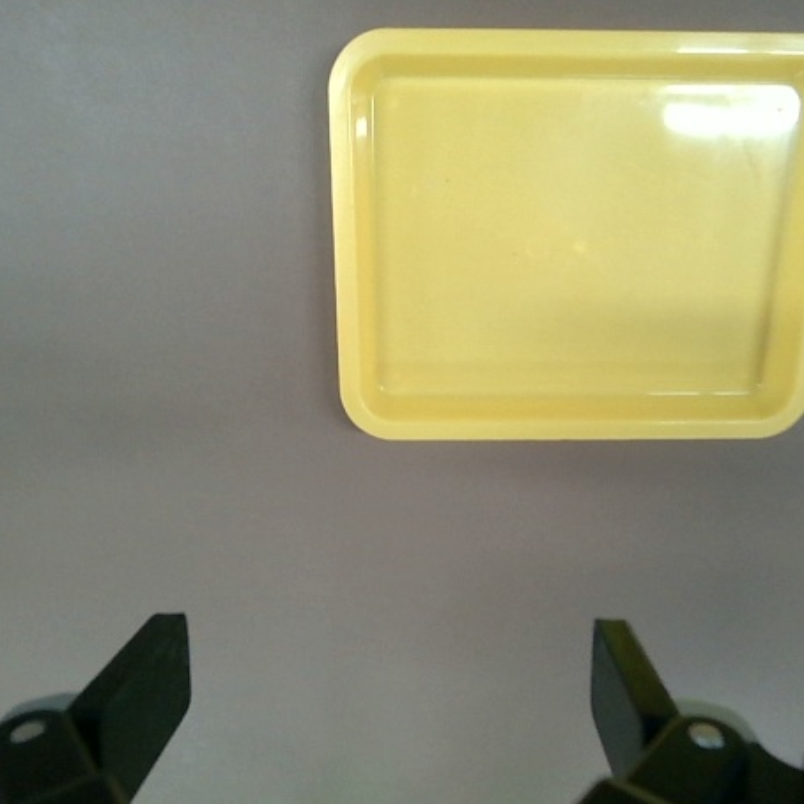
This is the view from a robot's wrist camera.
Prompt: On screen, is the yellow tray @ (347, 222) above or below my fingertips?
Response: Above

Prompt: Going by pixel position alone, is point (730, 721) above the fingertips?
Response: No

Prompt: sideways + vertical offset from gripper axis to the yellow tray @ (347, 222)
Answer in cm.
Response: Left: 4.7 cm, up: 12.9 cm

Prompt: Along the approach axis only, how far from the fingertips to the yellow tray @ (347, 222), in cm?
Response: Approximately 29.6 cm

